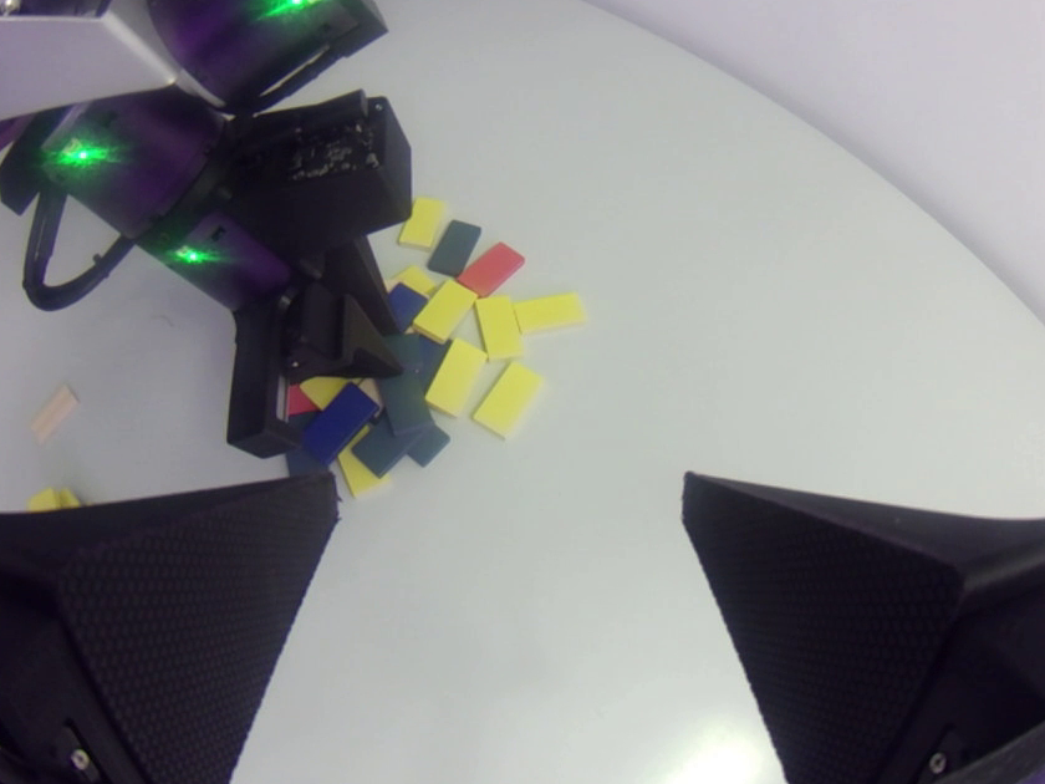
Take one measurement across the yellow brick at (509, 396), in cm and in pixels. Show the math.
Physical size ~ 4.0 cm
Opposite edges: (489, 428), (529, 368)
Apparent size = sqrt((529 - 489)**2 + (428 - 368)**2) = 72 px
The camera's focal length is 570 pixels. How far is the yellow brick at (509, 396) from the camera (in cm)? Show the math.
Distance = focal length * physical size / apparent size = 570 * 4.0 / 72 = 31.7 cm
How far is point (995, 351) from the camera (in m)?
0.368
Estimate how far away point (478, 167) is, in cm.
40.7
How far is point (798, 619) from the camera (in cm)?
6.7
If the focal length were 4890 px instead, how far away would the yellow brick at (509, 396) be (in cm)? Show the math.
Distance = focal length * physical size / apparent size = 4890 * 4.0 / 72 = 271.7 cm
